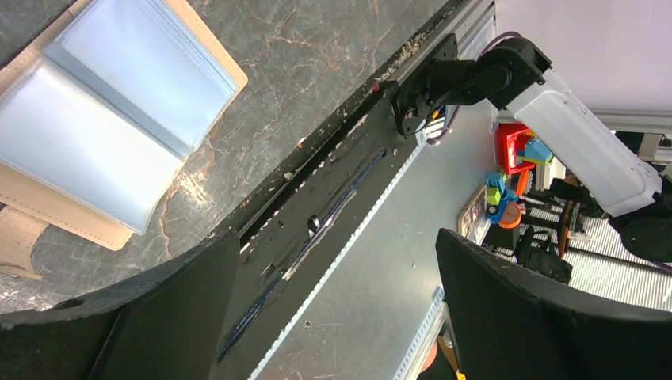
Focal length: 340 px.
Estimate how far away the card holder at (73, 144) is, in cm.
19.0
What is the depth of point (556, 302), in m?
0.07
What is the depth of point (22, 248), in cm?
19.0
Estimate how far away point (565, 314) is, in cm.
6.3
